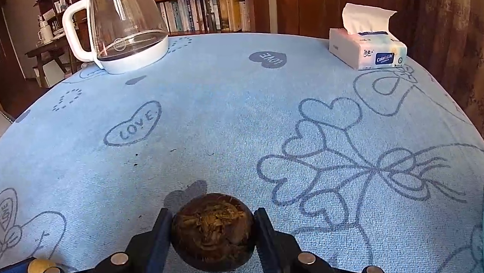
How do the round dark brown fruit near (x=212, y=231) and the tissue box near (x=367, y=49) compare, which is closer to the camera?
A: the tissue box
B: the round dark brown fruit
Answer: B
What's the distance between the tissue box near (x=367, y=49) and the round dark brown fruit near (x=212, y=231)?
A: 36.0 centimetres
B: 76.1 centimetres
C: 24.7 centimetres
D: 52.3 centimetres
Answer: A
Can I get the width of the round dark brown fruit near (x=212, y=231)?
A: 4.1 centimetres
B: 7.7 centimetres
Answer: A
